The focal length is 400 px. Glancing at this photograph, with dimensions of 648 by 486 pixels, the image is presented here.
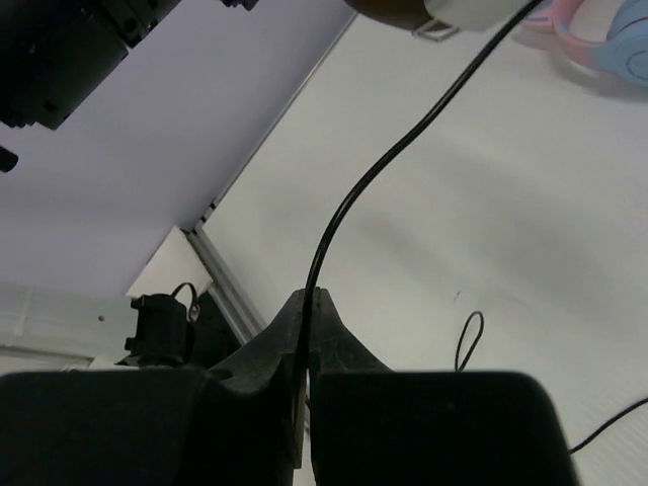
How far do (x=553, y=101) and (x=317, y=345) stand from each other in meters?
0.419

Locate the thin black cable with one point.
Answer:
(391, 153)

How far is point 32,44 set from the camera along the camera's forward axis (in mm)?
141

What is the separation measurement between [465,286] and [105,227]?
0.592 m

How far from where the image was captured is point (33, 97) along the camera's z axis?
0.491 ft

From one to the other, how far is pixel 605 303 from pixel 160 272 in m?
0.658

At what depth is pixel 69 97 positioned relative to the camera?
6.30 inches

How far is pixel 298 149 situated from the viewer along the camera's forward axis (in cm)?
61.1

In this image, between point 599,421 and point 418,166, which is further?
point 418,166

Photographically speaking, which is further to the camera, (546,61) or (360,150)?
(360,150)

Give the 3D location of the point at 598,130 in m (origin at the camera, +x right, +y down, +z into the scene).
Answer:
(0.251, -0.106, 0.363)

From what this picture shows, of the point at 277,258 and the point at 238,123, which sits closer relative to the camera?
the point at 277,258

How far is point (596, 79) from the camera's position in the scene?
14.96 inches

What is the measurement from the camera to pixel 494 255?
38.1 cm

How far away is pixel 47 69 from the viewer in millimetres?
147

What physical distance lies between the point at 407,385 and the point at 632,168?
1.326 feet

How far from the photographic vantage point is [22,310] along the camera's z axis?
36.8cm

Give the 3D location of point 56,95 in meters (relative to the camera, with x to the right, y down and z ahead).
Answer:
(-0.106, -0.059, 0.155)
